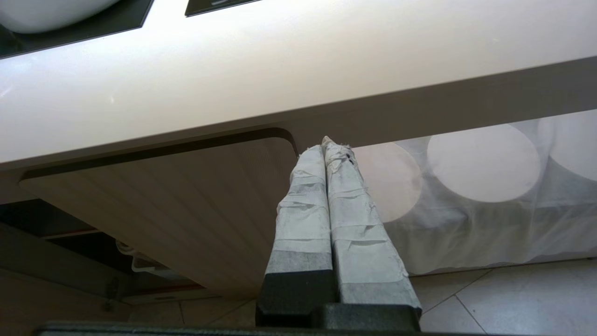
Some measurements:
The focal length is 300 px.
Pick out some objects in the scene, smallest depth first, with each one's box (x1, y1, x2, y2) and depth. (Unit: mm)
1. open cabinet door: [20, 129, 297, 298], 504 mm
2. black cooktop: [0, 0, 153, 59], 566 mm

